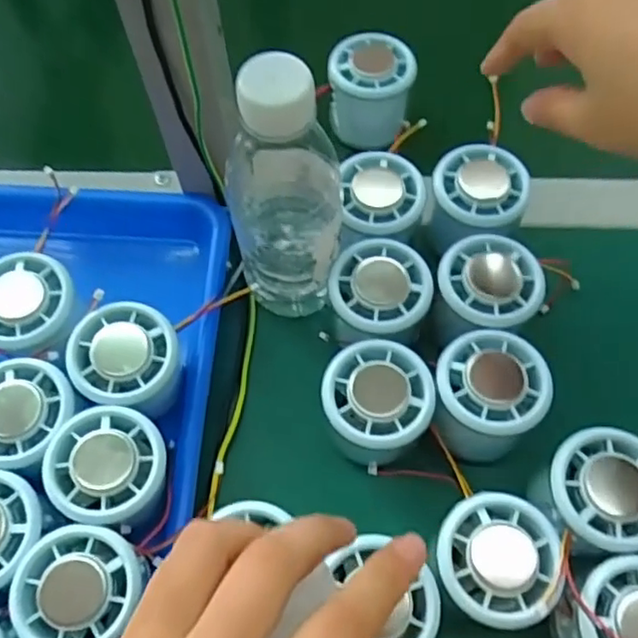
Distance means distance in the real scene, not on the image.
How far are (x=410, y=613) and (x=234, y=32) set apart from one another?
65.2 centimetres

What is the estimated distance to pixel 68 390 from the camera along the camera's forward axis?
12.92 inches

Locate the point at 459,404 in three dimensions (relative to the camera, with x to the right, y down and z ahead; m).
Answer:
(0.071, 0.043, 0.320)

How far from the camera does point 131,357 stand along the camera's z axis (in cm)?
33.0

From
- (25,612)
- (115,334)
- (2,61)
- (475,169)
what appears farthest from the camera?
(2,61)

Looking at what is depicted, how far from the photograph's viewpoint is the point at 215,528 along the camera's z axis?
207 mm

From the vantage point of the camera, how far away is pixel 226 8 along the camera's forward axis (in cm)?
70.6

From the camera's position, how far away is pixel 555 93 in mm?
273

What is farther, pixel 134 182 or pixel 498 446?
pixel 134 182

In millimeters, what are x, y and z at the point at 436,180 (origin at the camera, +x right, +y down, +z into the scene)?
(71, -84, 381)

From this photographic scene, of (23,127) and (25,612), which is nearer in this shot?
(25,612)

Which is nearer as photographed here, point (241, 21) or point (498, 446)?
point (498, 446)

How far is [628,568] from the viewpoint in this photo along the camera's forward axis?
0.946 ft

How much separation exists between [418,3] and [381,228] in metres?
0.470

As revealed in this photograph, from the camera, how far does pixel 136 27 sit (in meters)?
0.294

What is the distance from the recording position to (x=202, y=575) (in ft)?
0.659

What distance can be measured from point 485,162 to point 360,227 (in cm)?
8.6

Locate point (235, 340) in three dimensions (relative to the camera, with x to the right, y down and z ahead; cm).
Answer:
(-5.2, 1.4, 39.8)

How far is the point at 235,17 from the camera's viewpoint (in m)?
0.716

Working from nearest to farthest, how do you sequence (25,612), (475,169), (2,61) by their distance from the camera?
(25,612) < (475,169) < (2,61)

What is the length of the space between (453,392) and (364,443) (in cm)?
5.3

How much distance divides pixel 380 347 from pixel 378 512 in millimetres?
113

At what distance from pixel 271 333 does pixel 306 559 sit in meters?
0.214
